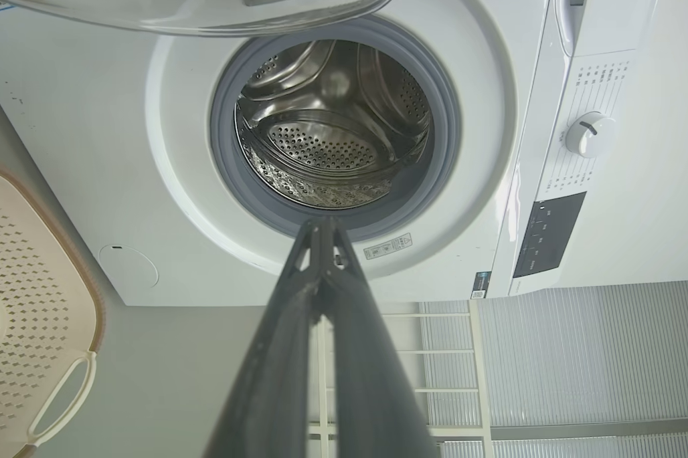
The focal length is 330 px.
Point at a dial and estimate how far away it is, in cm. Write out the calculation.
Location: (589, 139)
Edges: (582, 155), (601, 114)
Apparent span = sqrt((601 - 582)^2 + (155 - 114)^2) = 45 px
Physical span ≈ 5.5 cm
Distance = focal length * physical span / apparent span = 330 * 5.5 / 45 = 40.3 cm
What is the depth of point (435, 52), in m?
0.39
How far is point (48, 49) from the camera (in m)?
0.40
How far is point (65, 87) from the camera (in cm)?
42.3
